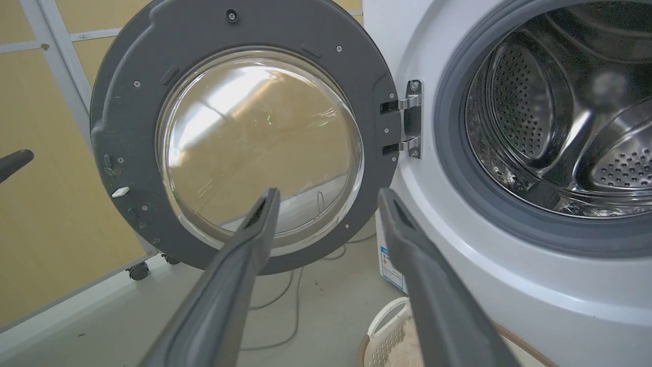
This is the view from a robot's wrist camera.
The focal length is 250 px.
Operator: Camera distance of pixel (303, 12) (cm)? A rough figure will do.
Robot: about 32 centimeters
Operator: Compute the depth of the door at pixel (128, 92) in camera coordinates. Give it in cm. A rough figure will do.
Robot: about 30 centimeters
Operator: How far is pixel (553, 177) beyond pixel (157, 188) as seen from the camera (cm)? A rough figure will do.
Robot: about 26 centimeters
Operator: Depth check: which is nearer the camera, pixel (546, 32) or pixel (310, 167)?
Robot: pixel (310, 167)
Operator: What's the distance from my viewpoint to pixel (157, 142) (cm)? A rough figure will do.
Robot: about 34 centimeters
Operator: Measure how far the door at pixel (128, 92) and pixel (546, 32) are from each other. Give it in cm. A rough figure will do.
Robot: about 81 centimeters
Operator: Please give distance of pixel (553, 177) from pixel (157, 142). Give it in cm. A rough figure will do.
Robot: about 87 centimeters
